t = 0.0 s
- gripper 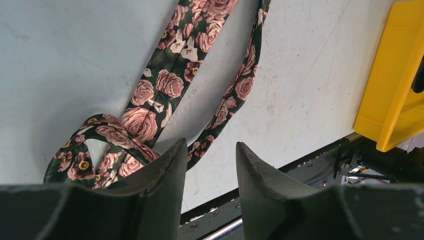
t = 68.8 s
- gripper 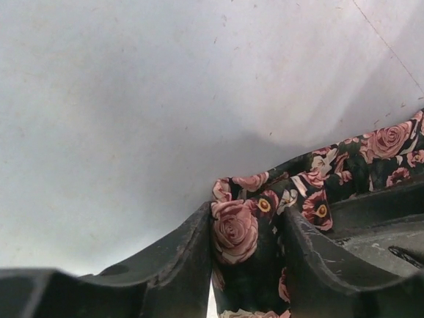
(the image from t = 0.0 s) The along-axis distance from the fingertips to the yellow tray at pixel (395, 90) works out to 16.7 cm.
